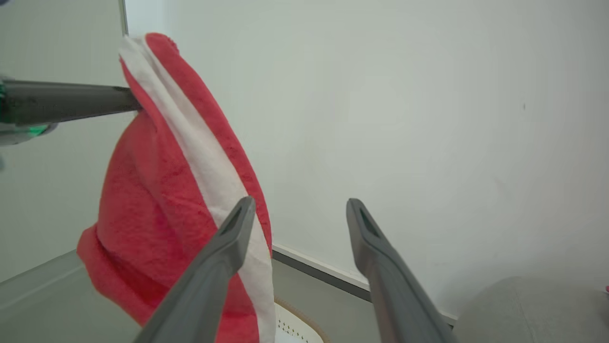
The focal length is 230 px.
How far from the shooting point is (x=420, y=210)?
56.0 cm

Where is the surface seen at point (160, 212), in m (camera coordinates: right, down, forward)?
(-0.095, 0.015, 0.154)

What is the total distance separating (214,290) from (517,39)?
587 mm

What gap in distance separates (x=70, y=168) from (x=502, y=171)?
3.665 feet

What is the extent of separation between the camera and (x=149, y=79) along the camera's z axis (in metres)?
0.133

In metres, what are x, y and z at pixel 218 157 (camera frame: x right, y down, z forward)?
(-0.055, -0.020, 0.151)

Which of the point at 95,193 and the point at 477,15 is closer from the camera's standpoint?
the point at 477,15

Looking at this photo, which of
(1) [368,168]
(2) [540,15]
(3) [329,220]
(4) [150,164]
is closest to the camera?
(4) [150,164]

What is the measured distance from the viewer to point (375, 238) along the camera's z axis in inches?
3.29

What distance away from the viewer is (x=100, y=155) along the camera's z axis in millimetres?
713

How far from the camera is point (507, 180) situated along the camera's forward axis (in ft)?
1.489

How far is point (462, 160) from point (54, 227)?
3.670 ft

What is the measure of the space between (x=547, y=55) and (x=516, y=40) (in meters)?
0.056

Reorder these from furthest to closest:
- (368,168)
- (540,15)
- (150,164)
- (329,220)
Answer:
(329,220) → (368,168) → (540,15) → (150,164)

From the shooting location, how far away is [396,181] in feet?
1.857

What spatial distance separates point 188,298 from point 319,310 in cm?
71.8

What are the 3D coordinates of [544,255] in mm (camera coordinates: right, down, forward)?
(513, 141, 459)

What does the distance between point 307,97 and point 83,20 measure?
636 mm

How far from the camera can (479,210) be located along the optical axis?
49.6cm

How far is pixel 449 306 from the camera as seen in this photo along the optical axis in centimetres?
59.9

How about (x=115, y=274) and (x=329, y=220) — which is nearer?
(x=115, y=274)

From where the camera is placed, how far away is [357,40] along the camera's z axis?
1.665 feet
